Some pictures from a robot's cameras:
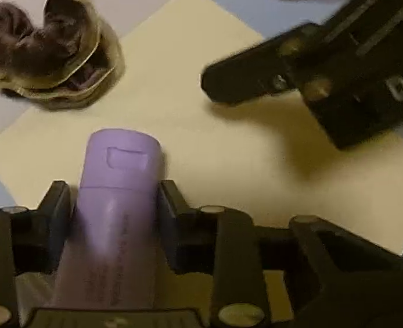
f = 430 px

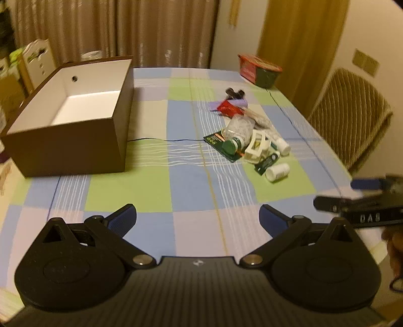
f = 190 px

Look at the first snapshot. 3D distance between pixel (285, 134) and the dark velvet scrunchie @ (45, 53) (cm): 10.9
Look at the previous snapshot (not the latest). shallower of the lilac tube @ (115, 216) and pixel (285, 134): lilac tube @ (115, 216)
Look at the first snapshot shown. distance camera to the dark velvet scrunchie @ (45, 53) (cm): 16.5
